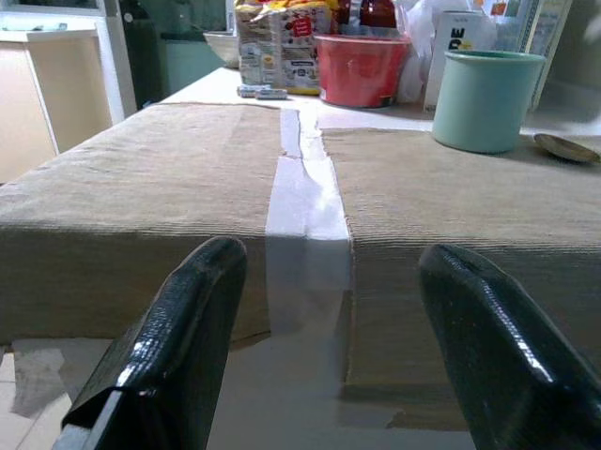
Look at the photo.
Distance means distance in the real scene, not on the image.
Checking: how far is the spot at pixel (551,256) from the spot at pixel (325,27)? 42.7 cm
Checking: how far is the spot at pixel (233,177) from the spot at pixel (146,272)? 8.7 cm
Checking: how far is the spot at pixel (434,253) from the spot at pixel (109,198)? 19.7 cm
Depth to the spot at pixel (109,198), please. 22.4 cm
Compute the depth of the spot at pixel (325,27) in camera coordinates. 50.5 cm
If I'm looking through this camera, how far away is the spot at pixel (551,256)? 19.8 cm
